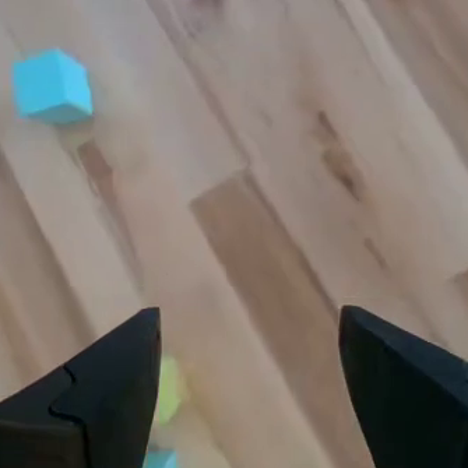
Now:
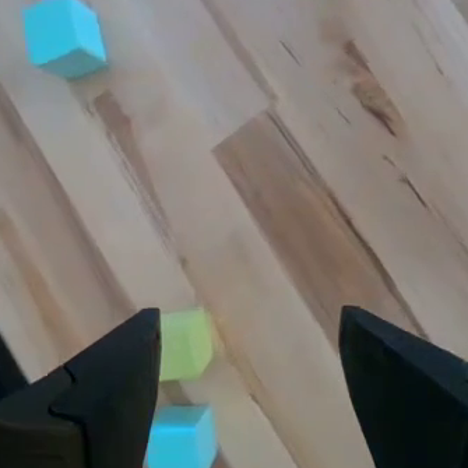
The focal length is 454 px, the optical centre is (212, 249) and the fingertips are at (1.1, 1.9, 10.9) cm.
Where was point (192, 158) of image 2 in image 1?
[168, 211]
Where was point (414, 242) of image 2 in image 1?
[375, 302]
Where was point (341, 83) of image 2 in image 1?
[313, 149]
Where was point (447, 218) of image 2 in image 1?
[407, 281]
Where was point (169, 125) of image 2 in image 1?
[149, 177]
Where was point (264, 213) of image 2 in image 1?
[236, 269]
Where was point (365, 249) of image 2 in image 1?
[329, 306]
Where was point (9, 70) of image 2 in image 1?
out of view
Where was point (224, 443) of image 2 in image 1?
out of view
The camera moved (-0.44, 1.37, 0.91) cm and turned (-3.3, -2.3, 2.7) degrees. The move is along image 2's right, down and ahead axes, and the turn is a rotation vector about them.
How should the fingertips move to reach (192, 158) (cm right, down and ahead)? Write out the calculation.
Match in image 1: (168, 211)
Lens distortion: small
Without the rotation = (168, 211) rotated by (3.3, 2.3, -2.7) degrees = (184, 186)
Parallax in y = 186 − 158 = 28 px
Pixels from centre = 186 − 249 = -63 px
Depth = (focal length × move down − pixels from centre × move ahead) / parallax = (454 × 1.37 − (-63) × 0.91) / 28 = (621.98 − (-57.33)) / 28 = 679.31 / 28 = 24.3 cm
Right of the camera = (x − centre x) × depth / focal length = (192 − 212) × 24.3 / 454 = -1.1 cm
Down from the camera = (y − centre y) × depth / focal length = (158 − 249) × 24.3 / 454 = -4.9 cm
From the fingertips = (right, down, depth) − fingertips = (-1.1, -4.9, 24.3) − (1.1, 1.9, 10.9) = (-2.2, -6.8, 13.4) cm
Between the fingers? no
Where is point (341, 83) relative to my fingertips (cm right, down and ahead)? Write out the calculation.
Match in image 1: (313, 149)
Lens distortion: small
Without the rotation = (313, 149) rotated by (3.3, 2.3, -2.7) degrees = (328, 115)
Parallax in y = 115 − 83 = 32 px
Pixels from centre = 115 − 249 = -134 px
Depth = (focal length × move down − pixels from centre × move ahead) / parallax = (454 × 1.37 − (-134) × 0.91) / 32 = (621.98 − (-121.94)) / 32 = 743.92 / 32 = 23.2 cm
Right of the camera = (x − centre x) × depth / focal length = (341 − 212) × 23.2 / 454 = 6.6 cm
Down from the camera = (y − centre y) × depth / focal length = (83 − 249) × 23.2 / 454 = -8.5 cm
From the fingertips = (right, down, depth) − fingertips = (6.6, -8.5, 23.2) − (1.1, 1.9, 10.9) = (5.5, -10.4, 12.3) cm
Between the fingers? no
